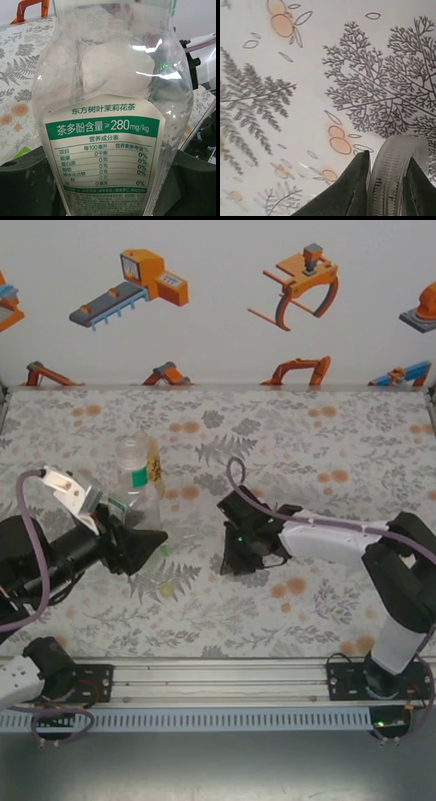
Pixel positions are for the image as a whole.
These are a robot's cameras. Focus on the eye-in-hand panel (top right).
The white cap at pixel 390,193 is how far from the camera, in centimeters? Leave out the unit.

12.1

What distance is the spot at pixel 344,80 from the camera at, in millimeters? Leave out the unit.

149

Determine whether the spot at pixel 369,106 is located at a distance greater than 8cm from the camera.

yes

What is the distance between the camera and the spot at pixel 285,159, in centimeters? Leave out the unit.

20.0

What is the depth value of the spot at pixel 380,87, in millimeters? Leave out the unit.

142

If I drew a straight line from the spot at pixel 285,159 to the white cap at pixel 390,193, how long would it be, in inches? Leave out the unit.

3.5

